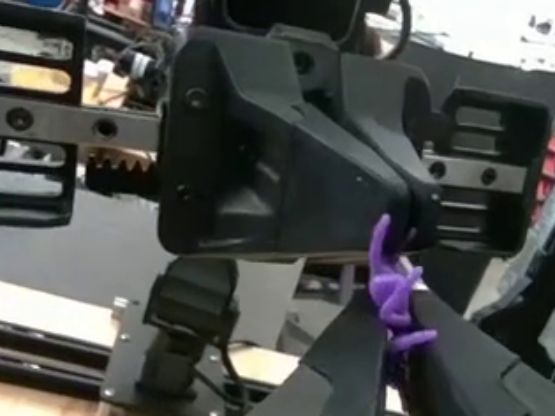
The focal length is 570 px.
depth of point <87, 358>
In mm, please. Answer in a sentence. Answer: The distance from the camera to point <87, 358> is 632 mm.
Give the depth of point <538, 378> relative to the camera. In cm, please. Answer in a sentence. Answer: The camera is separated from point <538, 378> by 6.7 cm.
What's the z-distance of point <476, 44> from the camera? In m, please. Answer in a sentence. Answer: Looking through the camera, point <476, 44> is about 4.657 m away.
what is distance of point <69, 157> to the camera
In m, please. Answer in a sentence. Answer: From the viewpoint of this photo, point <69, 157> is 0.176 m away.
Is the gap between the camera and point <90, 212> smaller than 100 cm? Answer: Nope
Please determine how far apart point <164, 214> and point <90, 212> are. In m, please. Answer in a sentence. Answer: A string stretched from point <164, 214> to point <90, 212> would measure 1.369 m.
